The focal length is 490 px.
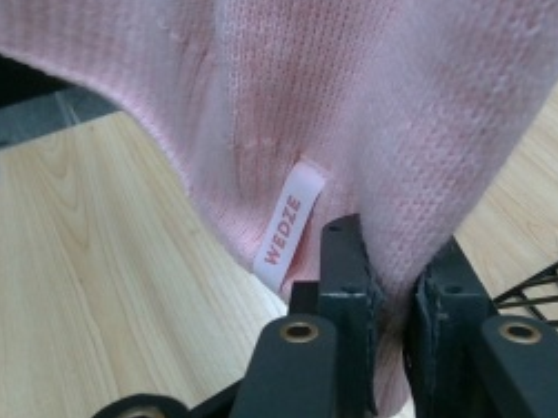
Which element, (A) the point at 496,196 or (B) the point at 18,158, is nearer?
(A) the point at 496,196

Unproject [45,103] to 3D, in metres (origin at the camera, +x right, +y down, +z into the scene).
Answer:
(-0.654, -0.299, 1.477)

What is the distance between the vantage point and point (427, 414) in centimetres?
7.6

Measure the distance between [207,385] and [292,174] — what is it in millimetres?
197

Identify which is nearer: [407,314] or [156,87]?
[407,314]

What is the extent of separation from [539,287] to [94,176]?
344 mm

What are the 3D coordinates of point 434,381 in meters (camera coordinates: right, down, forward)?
(0.025, 0.028, 0.074)

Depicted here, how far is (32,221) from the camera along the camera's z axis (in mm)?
380

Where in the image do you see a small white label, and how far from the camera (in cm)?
[287,227], 13.4 cm

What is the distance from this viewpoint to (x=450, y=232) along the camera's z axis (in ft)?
0.272

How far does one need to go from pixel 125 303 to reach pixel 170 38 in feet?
0.786

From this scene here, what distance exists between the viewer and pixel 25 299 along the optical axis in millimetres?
335

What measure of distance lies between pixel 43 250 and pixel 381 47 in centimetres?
33.1

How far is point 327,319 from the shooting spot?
0.072 metres

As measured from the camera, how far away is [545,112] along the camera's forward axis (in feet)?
1.351

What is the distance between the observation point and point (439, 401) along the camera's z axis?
7.5cm

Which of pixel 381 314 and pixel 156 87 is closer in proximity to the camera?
pixel 381 314

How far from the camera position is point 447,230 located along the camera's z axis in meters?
0.082
